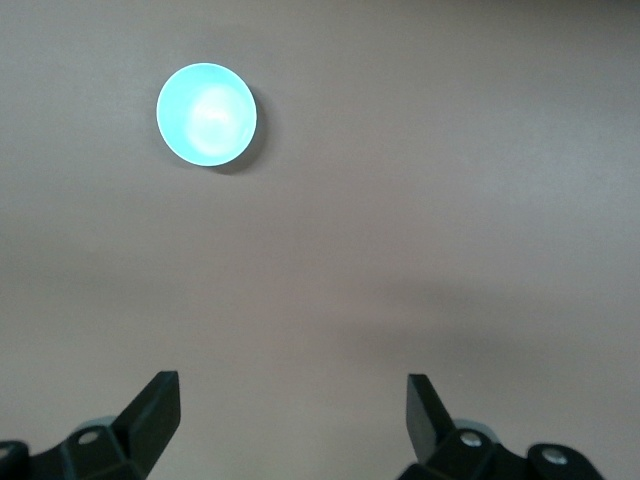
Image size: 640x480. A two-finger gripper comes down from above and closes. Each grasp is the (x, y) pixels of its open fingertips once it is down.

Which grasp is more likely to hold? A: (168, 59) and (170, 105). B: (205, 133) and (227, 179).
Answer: B

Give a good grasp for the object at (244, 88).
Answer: [[210, 59], [212, 105]]

